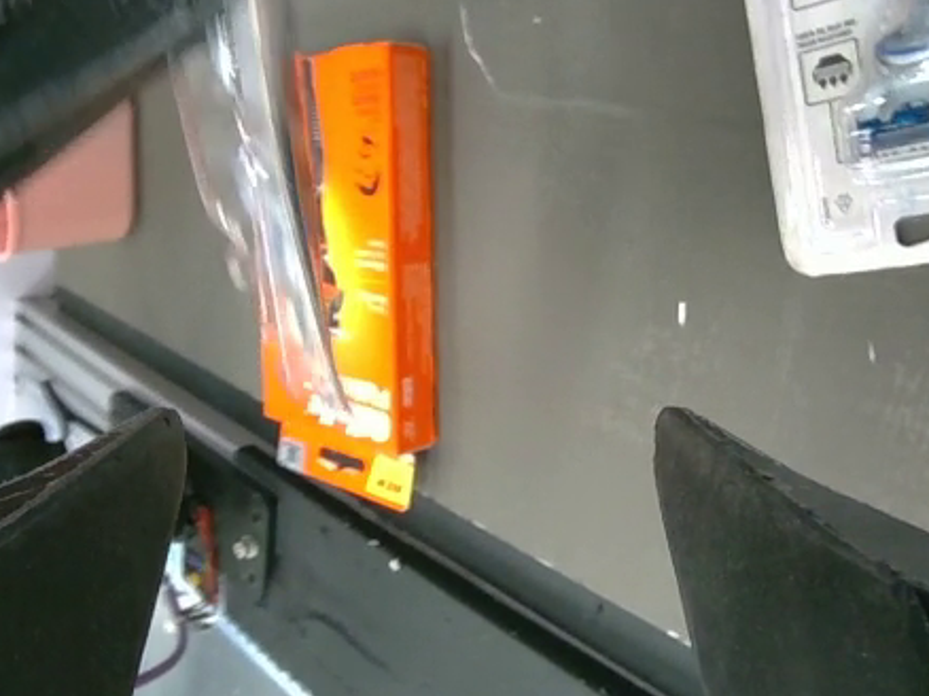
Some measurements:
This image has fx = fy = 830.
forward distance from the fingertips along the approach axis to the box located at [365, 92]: 21.5 cm
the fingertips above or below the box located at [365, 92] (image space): below
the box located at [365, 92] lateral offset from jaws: left 2.6 cm
